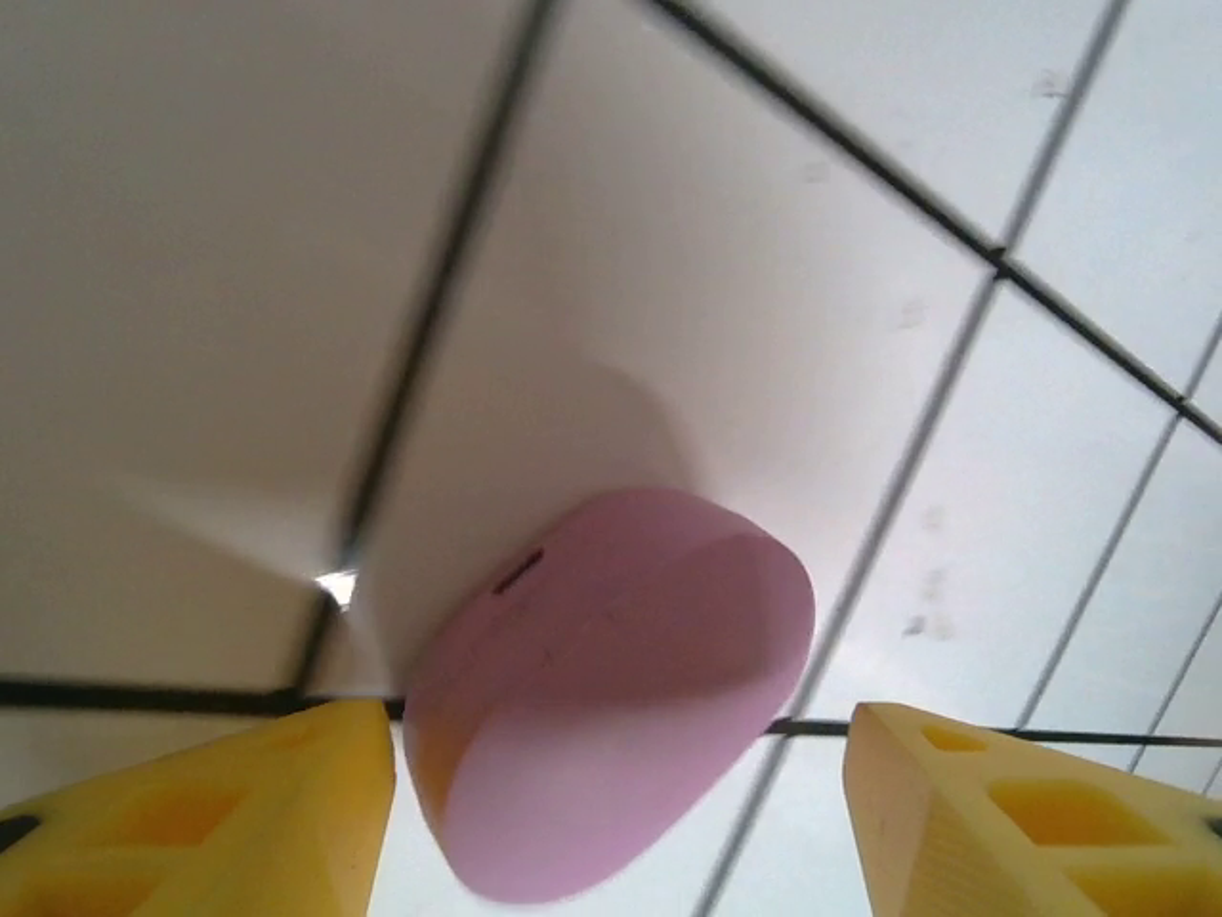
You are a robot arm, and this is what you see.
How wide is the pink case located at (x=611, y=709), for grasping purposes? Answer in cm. That'd be about 5.3 cm.
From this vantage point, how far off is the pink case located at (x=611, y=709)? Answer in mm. 88 mm.
